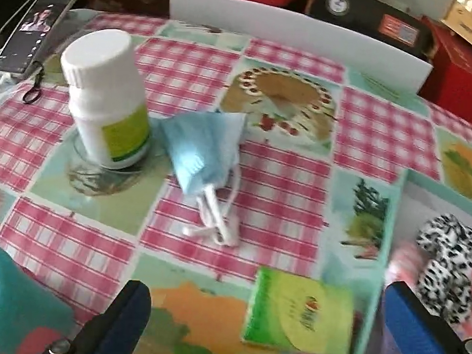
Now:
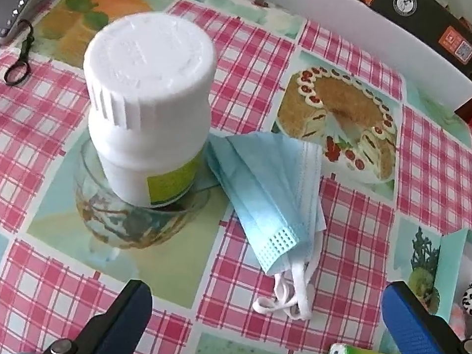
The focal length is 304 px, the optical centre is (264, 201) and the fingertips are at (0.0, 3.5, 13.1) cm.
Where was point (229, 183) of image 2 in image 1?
[171, 145]
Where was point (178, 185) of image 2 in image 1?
[130, 142]
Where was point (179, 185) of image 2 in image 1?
[130, 142]
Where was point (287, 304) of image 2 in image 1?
[210, 228]
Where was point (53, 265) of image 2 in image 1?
[43, 210]
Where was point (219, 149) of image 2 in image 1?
[166, 125]
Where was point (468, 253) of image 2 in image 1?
[416, 196]
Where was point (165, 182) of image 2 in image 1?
[117, 135]
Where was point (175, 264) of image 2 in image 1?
[129, 205]
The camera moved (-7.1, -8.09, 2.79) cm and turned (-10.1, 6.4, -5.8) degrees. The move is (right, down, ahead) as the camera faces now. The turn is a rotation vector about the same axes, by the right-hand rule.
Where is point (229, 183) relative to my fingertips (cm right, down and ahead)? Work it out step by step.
Same point in image 1: (171, 145)
Lens distortion: small
Without the rotation = (171, 145) rotated by (10.1, -6.4, 5.8) degrees = (136, 71)
Shift in y = 71 - 183 = -112 px
Pixels from centre = 71 - 201 = -130 px
Depth = (focal length · move down - pixels from centre · move ahead) / shift = (304 · (-8.09) - (-130) · 2.79) / (-112) = (-2459.36 - (-362.7)) / (-112) = -2096.66 / (-112) = 18.7 cm
Right of the camera = (x - centre x) · depth / focal length = (229 - 264) · 18.7 / 304 = -2.2 cm
Down from the camera = (y - centre y) · depth / focal length = (183 - 201) · 18.7 / 304 = -1.1 cm
From the fingertips = (right, down, depth) - fingertips = (-2.2, -1.1, 18.7) - (0.0, 3.5, 13.1) = (-2.2, -4.6, 5.6) cm
Would the fingertips close on that exact spot? no
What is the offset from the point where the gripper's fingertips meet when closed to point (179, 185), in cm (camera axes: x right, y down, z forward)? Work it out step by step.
Same point in image 1: (130, 142)
Lens distortion: too large to triangulate
Depth by eye ≈ 15.2 cm
Right of the camera = (x - centre x) · depth / focal length = (179 - 264) · 15.2 / 304 = -4.2 cm
Down from the camera = (y - centre y) · depth / focal length = (185 - 201) · 15.2 / 304 = -0.8 cm
From the fingertips = (right, down, depth) - fingertips = (-4.2, -0.8, 15.2) - (0.0, 3.5, 13.1) = (-4.2, -4.3, 2.1) cm
Would the fingertips close on that exact spot? no
